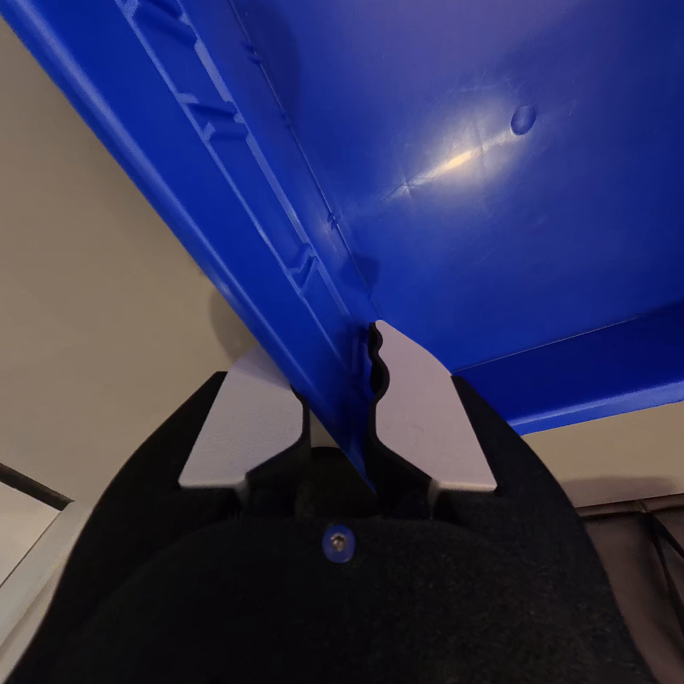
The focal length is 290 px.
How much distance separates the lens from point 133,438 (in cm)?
27.6

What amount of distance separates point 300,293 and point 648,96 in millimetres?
164

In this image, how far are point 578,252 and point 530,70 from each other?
0.088m

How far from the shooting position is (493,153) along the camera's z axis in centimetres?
13.1

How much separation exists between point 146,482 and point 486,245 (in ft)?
0.562

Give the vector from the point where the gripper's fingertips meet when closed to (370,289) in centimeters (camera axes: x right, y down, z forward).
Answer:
(1.8, -2.3, 2.5)

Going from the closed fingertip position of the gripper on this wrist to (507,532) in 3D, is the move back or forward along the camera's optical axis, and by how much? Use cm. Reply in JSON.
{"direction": "back", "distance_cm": 8.9}

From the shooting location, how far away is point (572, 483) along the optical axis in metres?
0.278

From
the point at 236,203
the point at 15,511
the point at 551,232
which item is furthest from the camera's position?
the point at 15,511

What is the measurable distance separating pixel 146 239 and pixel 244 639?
18.6 centimetres

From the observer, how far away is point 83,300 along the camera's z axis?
0.620 ft

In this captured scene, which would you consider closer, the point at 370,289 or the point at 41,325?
the point at 370,289

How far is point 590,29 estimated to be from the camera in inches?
4.24

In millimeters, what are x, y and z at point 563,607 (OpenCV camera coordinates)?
(33, 40, 43)

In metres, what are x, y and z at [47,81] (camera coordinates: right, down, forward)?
(-0.129, -0.114, 0.126)

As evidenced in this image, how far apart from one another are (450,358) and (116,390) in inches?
10.47

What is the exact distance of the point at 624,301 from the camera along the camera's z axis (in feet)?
0.548

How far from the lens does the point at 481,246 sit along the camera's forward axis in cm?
15.4

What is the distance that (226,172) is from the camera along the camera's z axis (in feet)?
0.252

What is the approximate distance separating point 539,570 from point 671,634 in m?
0.405

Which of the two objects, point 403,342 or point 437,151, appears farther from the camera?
point 437,151

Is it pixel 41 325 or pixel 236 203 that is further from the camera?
pixel 41 325

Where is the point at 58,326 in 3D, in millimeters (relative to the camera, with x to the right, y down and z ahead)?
(-200, -11, 202)

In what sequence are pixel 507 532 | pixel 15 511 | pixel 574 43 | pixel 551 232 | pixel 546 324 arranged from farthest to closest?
pixel 15 511, pixel 546 324, pixel 551 232, pixel 574 43, pixel 507 532

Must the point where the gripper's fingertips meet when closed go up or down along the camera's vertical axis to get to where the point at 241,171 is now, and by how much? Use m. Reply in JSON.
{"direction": "up", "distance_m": 0.042}

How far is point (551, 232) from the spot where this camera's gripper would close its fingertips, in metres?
0.120

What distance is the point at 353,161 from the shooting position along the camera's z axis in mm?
134
